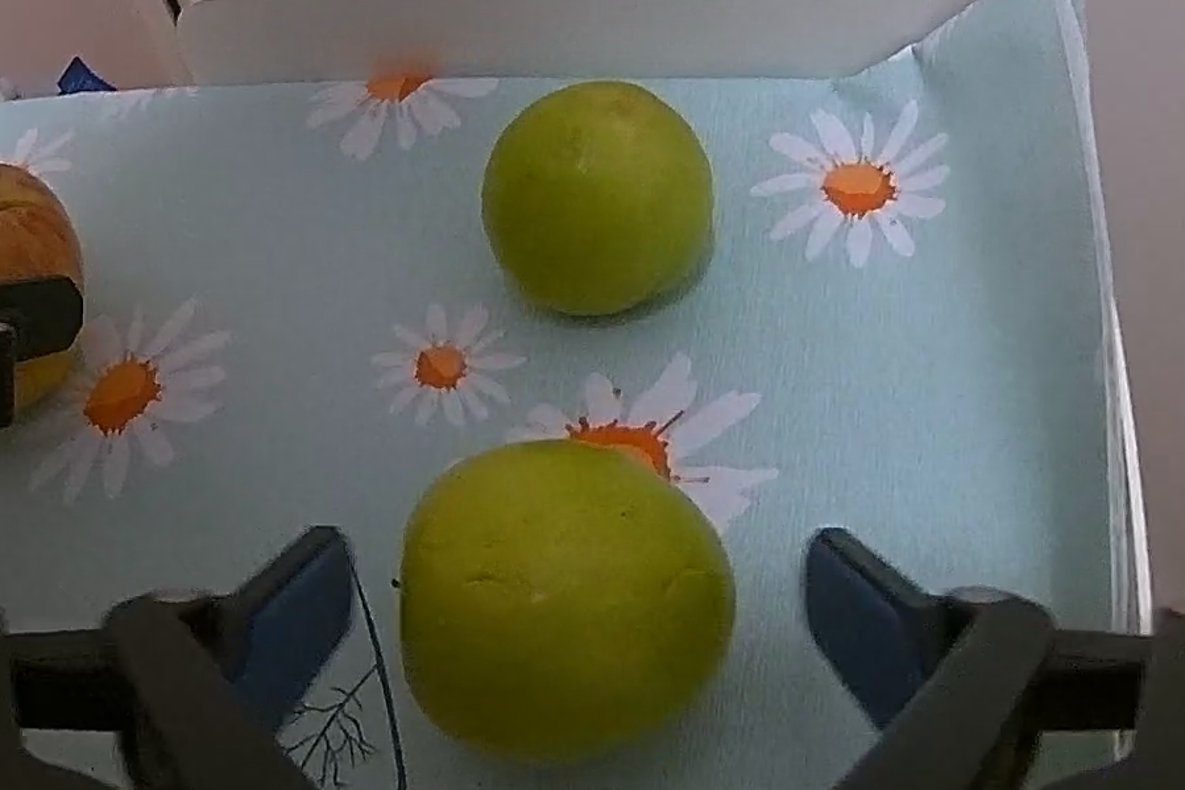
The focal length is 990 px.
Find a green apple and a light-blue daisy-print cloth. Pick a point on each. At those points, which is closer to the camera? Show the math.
Green apple: pixel (568, 594), depth ≈ 14.0 cm
Light-blue daisy-print cloth: pixel (305, 331), depth ≈ 25.1 cm
Comparison: 14.0 < 25.1
Closer to the camera: green apple
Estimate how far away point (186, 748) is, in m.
0.07
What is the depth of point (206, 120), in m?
0.32
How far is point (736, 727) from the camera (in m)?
0.17
